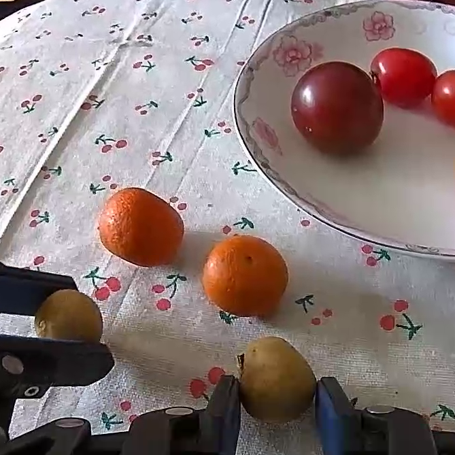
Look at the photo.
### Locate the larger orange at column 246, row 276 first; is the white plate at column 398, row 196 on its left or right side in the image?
Right

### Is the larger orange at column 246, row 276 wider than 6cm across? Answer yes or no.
No

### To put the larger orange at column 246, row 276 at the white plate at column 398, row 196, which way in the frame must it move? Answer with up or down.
Up

